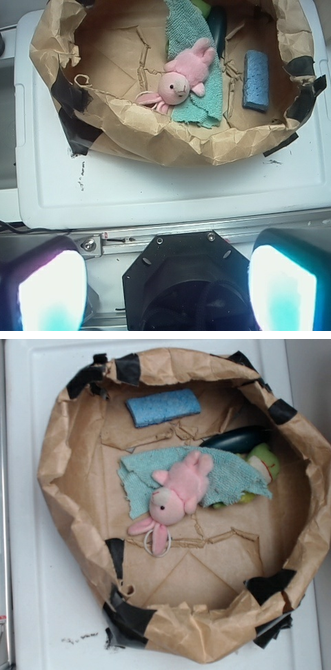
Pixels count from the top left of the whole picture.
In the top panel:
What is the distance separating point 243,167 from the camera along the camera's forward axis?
29.0 cm

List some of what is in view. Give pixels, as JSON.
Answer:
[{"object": "black base plate", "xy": [191, 275]}]

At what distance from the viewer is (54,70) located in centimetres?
19.1

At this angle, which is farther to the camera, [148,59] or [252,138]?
[148,59]

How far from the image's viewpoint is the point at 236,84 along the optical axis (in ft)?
0.941

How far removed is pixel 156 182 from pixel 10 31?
317 mm

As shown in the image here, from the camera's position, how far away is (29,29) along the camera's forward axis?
0.304m

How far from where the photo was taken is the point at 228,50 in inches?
11.18

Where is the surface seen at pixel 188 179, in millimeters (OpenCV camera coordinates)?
(28, 18, 290)

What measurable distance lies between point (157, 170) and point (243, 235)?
0.445 ft

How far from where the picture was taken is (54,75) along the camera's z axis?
19.1cm

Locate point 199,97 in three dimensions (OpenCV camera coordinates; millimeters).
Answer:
(41, -82, 274)

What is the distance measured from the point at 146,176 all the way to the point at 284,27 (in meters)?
0.212

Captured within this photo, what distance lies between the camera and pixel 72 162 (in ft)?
0.962

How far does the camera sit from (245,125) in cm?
28.2

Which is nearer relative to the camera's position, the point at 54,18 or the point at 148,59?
the point at 54,18

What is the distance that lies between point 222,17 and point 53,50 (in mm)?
203

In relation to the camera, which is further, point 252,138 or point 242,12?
point 242,12
